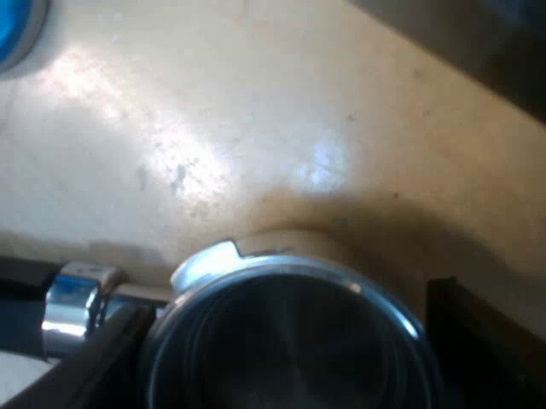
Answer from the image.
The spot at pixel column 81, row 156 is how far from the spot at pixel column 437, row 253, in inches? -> My estimate is 4 in.
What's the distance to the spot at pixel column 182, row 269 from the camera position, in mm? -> Somewhere near 140 mm.
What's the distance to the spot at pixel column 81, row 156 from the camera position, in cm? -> About 14 cm.
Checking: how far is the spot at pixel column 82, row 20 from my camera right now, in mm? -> Its depth is about 132 mm.
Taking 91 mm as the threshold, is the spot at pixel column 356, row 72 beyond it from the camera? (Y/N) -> Y
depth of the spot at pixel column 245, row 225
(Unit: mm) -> Around 136 mm.
